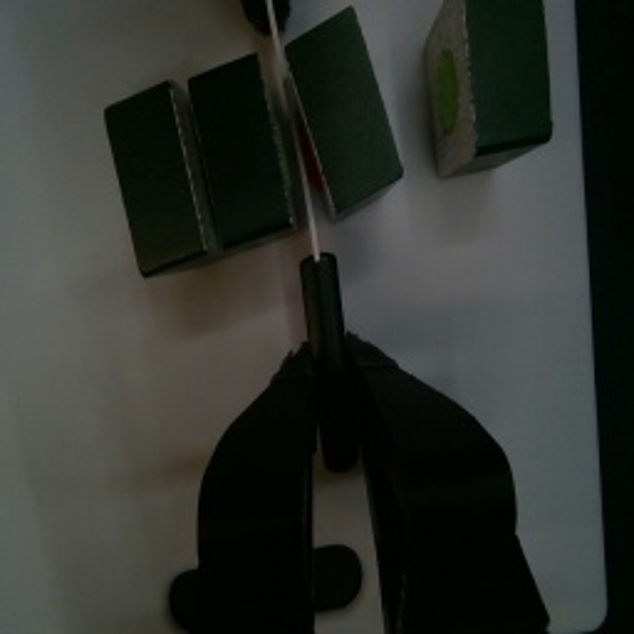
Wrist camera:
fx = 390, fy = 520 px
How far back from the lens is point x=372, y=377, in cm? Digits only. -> 10.5
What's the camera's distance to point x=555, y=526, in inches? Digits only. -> 6.0
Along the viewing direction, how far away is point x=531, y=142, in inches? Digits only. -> 4.0
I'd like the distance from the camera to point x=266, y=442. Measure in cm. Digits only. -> 8.3
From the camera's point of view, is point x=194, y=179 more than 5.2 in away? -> Nope
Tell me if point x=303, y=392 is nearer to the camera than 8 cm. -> Nope
